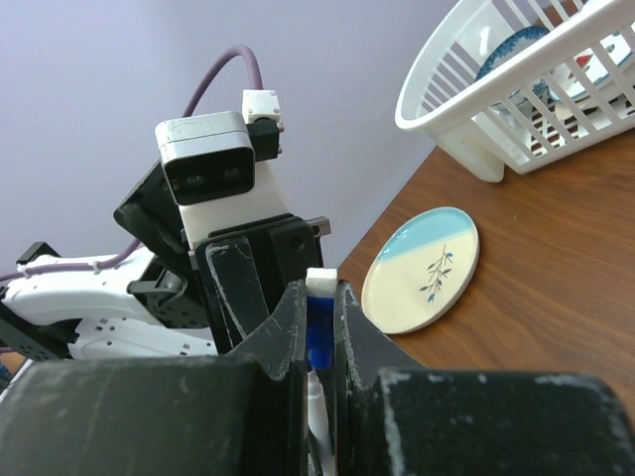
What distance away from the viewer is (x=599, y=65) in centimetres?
42.8

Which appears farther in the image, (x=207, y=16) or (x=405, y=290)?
(x=207, y=16)

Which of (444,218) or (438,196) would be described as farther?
(438,196)

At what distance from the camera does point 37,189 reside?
2.028ft

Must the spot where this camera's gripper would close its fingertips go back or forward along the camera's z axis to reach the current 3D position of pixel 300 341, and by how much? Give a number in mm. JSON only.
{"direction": "back", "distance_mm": 58}

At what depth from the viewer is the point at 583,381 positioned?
0.113ft

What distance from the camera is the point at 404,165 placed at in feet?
2.499

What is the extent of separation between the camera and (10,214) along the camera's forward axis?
619 mm

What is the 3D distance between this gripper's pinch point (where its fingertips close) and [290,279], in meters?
0.056

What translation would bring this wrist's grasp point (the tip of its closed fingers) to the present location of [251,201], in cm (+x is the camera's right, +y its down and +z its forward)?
(-3.9, -4.1, 6.2)

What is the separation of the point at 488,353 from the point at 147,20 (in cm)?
65.7

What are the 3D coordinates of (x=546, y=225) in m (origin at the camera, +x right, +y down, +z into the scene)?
(0.249, -0.021, 0.436)

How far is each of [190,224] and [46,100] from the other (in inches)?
21.84

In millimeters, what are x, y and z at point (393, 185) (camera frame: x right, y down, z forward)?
(134, -115, 769)

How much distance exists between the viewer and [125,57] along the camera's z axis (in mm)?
592

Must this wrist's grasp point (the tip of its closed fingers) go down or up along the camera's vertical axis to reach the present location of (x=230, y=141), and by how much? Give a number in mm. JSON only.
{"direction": "up", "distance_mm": 65}

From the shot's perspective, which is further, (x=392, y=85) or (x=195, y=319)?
(x=392, y=85)

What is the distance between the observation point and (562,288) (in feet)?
1.245

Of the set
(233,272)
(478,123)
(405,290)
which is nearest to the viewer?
(233,272)

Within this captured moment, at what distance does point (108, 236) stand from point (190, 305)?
451mm

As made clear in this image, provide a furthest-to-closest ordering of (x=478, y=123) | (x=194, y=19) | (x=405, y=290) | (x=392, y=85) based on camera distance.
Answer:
(x=392, y=85) → (x=194, y=19) → (x=405, y=290) → (x=478, y=123)

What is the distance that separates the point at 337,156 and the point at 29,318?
20.60 inches

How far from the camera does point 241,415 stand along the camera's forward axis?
3.5cm

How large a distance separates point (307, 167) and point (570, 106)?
0.430m

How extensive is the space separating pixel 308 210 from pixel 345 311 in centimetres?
63.8

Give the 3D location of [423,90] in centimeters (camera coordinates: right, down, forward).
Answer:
(14.7, -23.1, 58.4)

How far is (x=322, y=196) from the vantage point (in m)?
0.743
